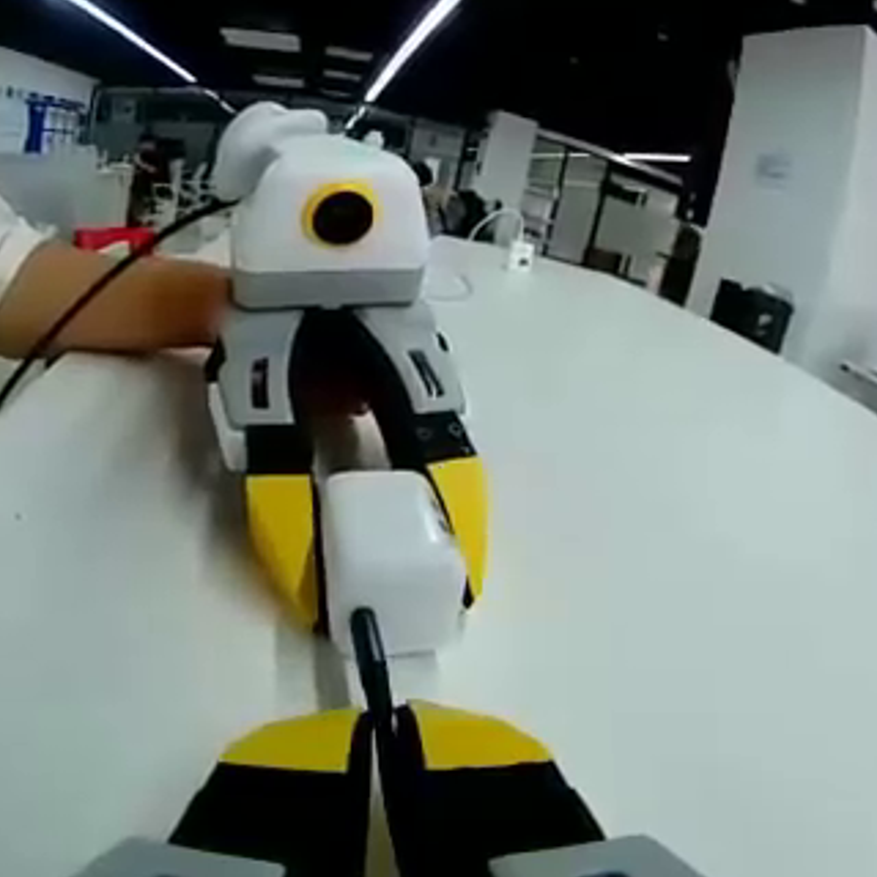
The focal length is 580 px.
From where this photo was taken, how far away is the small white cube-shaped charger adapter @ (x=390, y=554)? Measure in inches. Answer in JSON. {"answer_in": 6}
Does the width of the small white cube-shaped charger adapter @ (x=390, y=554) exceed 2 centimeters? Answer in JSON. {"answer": true}
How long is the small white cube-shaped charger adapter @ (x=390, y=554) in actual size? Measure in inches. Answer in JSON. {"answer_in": 2}
